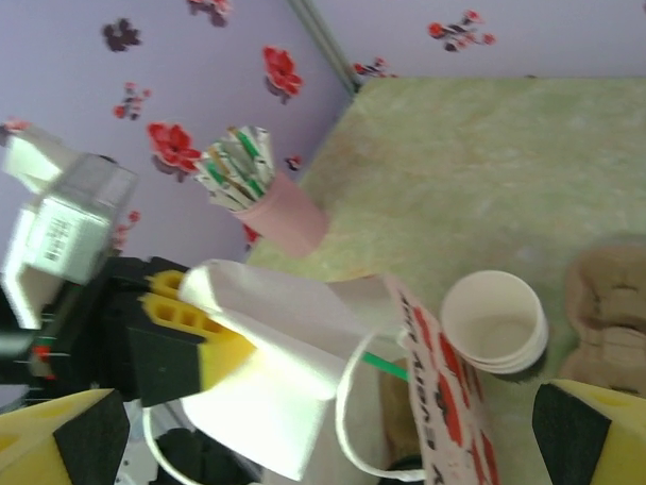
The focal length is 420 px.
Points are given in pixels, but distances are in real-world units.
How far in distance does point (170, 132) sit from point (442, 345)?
59.7cm

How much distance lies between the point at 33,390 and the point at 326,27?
85.9 centimetres

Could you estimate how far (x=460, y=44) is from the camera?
2.293 ft

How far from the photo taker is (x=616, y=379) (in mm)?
396

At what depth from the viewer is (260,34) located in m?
0.794

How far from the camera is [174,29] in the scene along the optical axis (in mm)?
688

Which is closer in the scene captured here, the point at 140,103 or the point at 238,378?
the point at 238,378

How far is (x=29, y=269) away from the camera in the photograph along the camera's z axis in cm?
17.9

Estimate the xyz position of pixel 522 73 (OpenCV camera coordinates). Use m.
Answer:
(0.330, -0.279, 0.680)

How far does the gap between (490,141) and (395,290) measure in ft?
1.477

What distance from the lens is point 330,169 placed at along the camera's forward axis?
833mm

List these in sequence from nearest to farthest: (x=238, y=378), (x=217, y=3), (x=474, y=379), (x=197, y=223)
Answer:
(x=238, y=378), (x=474, y=379), (x=217, y=3), (x=197, y=223)

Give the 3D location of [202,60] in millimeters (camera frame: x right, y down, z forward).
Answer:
(-216, -326, 735)

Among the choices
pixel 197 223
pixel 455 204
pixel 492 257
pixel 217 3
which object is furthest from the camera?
pixel 197 223

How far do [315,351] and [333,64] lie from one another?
0.827 m

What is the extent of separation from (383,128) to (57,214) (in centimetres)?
72.3

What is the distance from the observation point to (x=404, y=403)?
49.3 centimetres

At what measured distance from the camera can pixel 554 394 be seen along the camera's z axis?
3.37 inches

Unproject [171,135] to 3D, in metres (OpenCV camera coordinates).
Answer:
(-0.270, -0.191, 0.736)

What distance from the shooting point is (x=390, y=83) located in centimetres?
87.0

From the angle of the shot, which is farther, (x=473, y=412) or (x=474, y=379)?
(x=474, y=379)

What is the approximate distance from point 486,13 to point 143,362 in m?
0.675

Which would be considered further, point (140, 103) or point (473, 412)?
point (140, 103)
